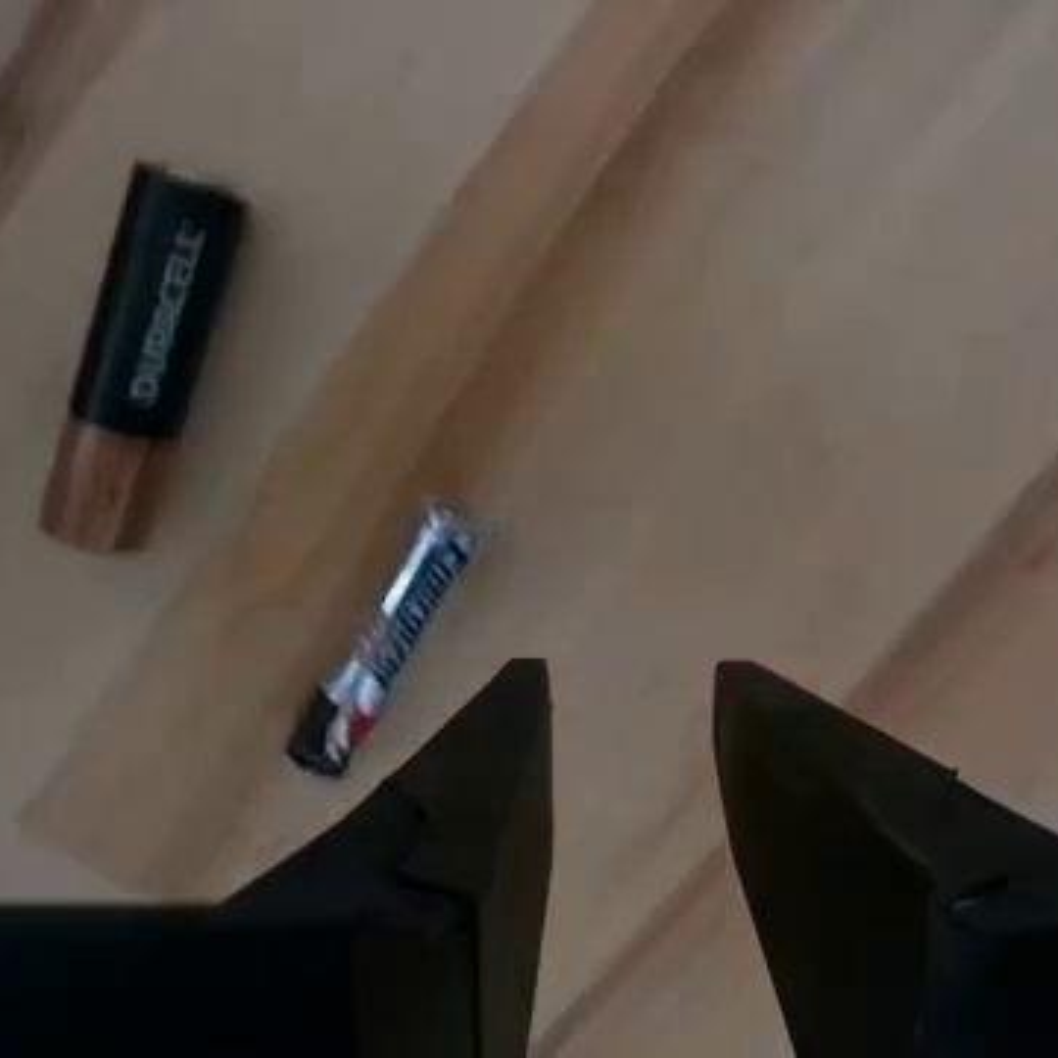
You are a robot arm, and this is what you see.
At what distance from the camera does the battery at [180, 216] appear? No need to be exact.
11 cm

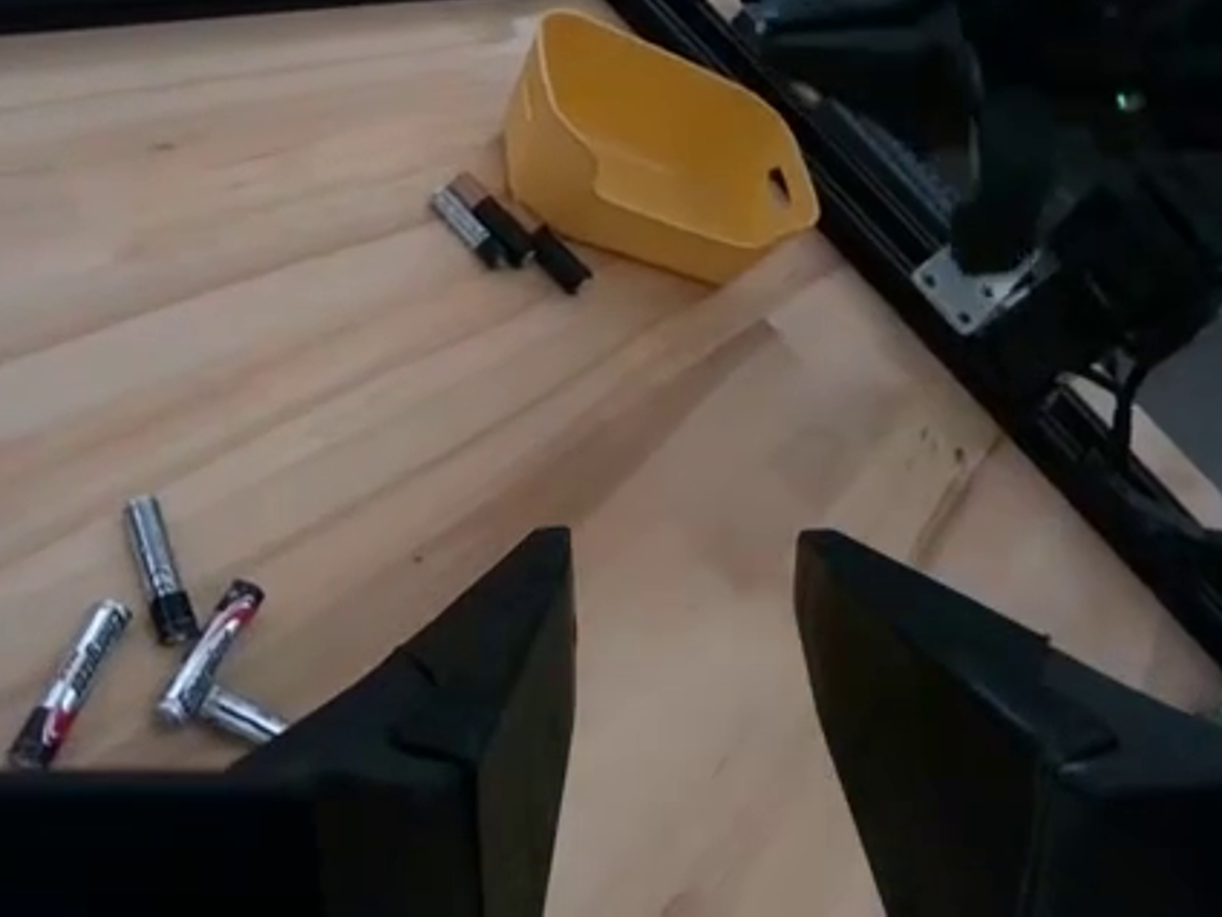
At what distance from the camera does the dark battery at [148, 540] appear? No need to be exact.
26 cm

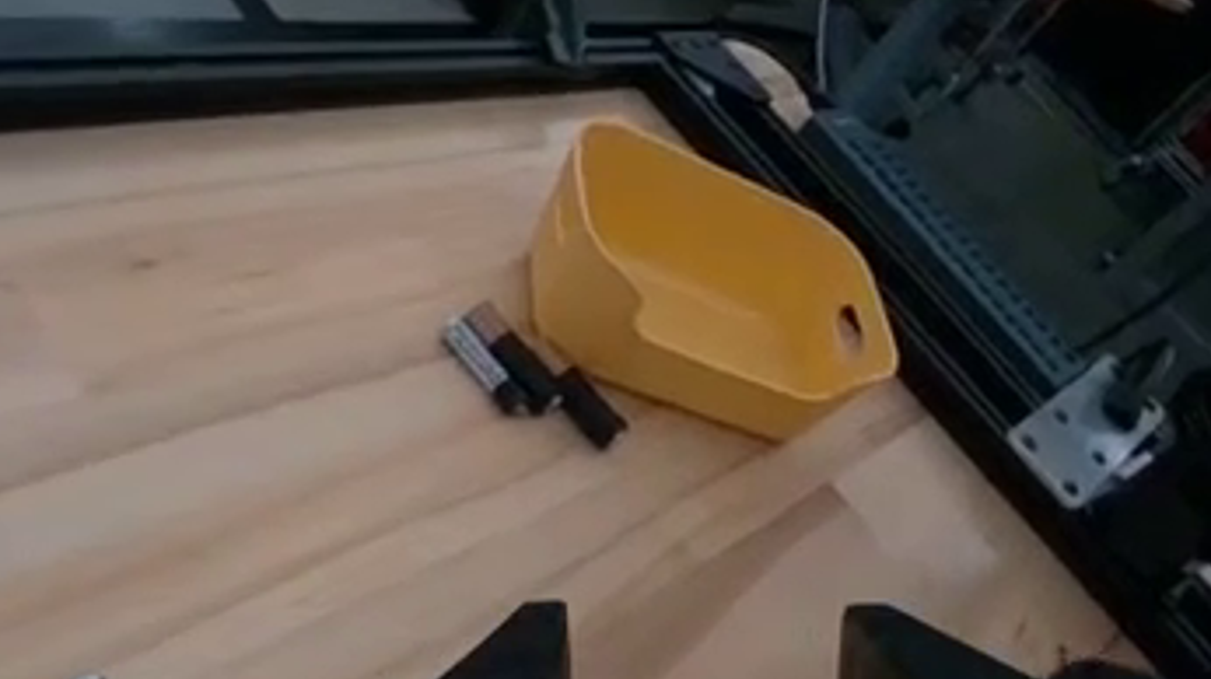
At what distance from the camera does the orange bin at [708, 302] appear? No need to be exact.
53 cm

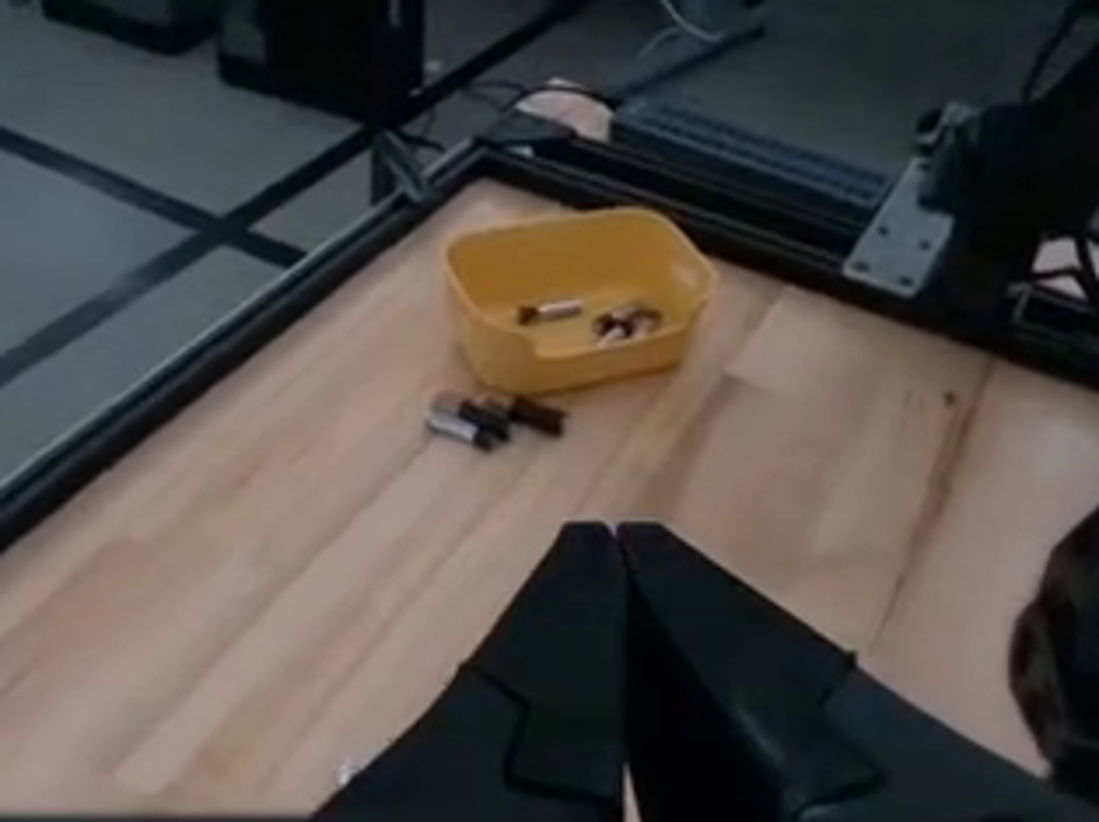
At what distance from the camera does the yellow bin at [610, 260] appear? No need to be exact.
74 cm

